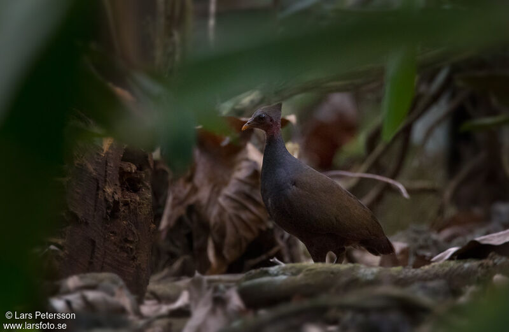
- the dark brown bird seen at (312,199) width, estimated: 0.12 m
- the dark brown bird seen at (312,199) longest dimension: 0.32 m
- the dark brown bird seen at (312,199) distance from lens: 1.62 m
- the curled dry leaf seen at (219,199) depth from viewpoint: 1.94 m
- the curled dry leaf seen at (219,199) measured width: 0.20 m
